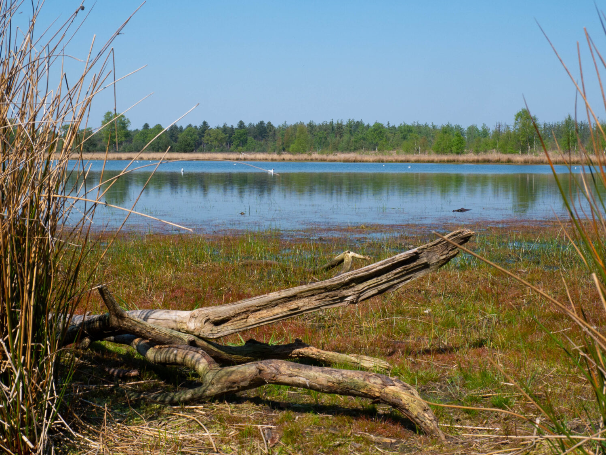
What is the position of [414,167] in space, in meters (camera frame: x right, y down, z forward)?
(11.93, -6.45, 58.72)

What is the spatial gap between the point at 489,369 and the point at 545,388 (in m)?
0.61

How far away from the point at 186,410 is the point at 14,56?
7.05 feet

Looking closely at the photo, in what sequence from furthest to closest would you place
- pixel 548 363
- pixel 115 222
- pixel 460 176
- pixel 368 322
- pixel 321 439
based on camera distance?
pixel 460 176
pixel 115 222
pixel 368 322
pixel 548 363
pixel 321 439

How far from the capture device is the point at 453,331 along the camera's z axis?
5.14 meters

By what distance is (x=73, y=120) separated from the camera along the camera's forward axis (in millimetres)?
2453

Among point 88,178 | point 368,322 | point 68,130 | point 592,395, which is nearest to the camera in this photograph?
point 68,130

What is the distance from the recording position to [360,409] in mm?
3401

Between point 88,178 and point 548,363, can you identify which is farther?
point 88,178

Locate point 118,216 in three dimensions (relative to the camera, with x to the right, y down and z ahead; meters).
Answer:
(-4.99, -0.29, 14.41)

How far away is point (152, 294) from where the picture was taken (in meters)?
6.13

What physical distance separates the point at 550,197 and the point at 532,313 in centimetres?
1760

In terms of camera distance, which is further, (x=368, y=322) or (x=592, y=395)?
(x=368, y=322)

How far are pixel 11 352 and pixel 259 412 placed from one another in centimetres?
157

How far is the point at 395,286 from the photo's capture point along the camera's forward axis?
4.17 meters

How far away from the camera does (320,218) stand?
48.1ft

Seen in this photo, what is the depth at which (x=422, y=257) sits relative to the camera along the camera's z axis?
13.7 feet

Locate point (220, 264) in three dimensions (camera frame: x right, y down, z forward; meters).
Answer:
(-1.19, 0.54, 7.75)

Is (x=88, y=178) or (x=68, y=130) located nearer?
(x=68, y=130)

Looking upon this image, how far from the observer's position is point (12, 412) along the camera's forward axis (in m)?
2.22

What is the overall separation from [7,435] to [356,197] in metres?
19.0

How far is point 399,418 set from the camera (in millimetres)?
3258

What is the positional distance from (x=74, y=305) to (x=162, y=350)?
107 cm
